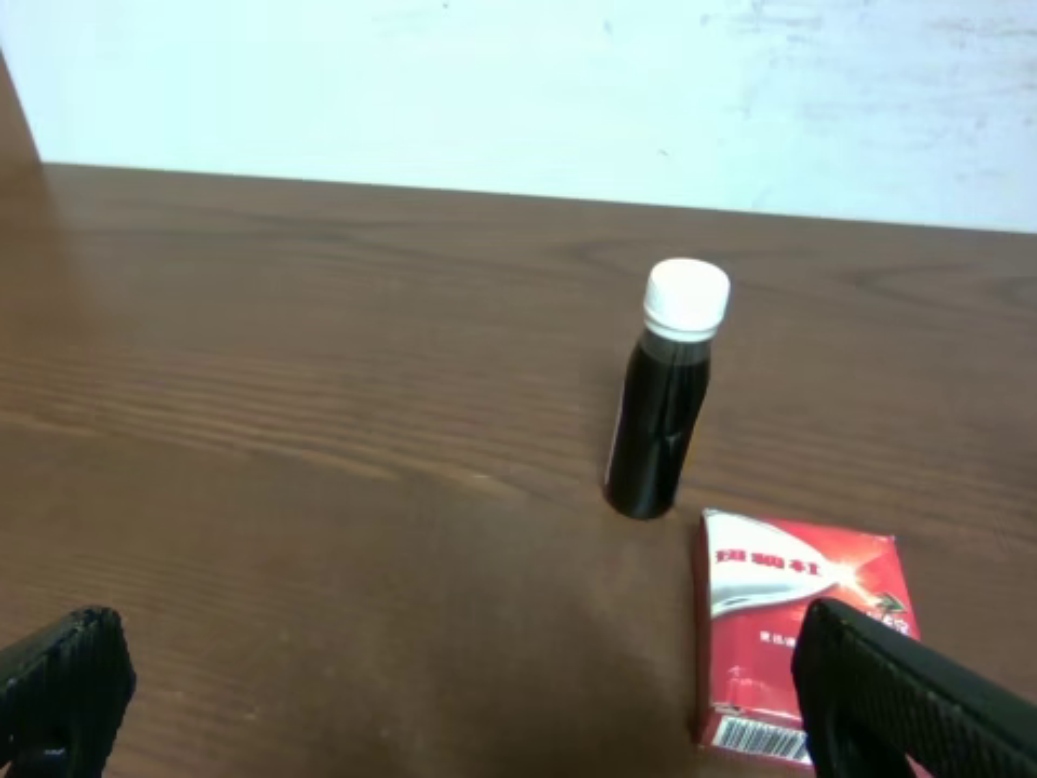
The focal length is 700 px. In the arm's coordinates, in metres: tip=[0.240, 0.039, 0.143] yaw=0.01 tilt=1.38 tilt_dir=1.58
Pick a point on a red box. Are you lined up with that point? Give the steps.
Red box: pixel (774, 562)
Spot straight below the gripper: below the image
Offset right in the image ≈ 0.123 m
Offset up in the image ≈ 0.111 m
Image right, in the arm's axes = (cos(yaw), sin(yaw)) = (cos(0.01), sin(0.01)) = (1.000, 0.010)
Image up, in the arm's axes = (-sin(yaw), cos(yaw)) = (-0.010, 1.000)
Move = offset right · image right + offset up · image up = 0.123 · (1.000, 0.010) + 0.111 · (-0.010, 1.000) = (0.122, 0.112) m
New position = tip + move = (0.240, 0.039) + (0.122, 0.112) = (0.362, 0.151) m
Length of the move = √(0.122² + 0.112²) = 0.166 m
Lined up (within 0.02 m)? 0.166 ≥ 0.02, so no
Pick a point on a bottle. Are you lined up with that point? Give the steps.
Bottle: pixel (688, 284)
Spot straight below the gripper: below the image
Offset right in the image ≈ 0.089 m
Offset up in the image ≈ 0.168 m
Image right, in the arm's axes = (cos(yaw), sin(yaw)) = (cos(0.01), sin(0.01)) = (1.000, 0.010)
Image up, in the arm's axes = (-sin(yaw), cos(yaw)) = (-0.010, 1.000)
Move = offset right · image right + offset up · image up = 0.089 · (1.000, 0.010) + 0.168 · (-0.010, 1.000) = (0.087, 0.169) m
New position = tip + move = (0.240, 0.039) + (0.087, 0.169) = (0.327, 0.208) m
Length of the move = √(0.087² + 0.169²) = 0.190 m
Lined up (within 0.02 m)? 0.190 ≥ 0.02, so no
